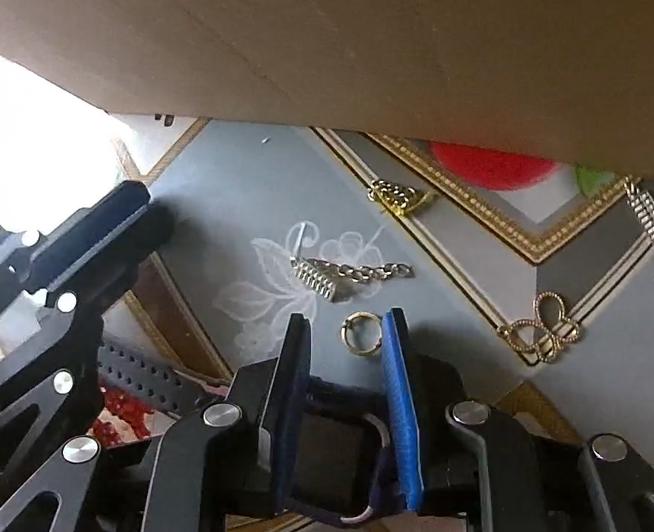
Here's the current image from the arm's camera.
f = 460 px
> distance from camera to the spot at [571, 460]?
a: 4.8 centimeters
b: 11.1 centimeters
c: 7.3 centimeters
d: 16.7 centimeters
c
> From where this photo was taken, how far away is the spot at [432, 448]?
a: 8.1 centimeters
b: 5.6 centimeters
a
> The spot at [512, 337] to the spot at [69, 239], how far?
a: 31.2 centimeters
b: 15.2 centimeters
b
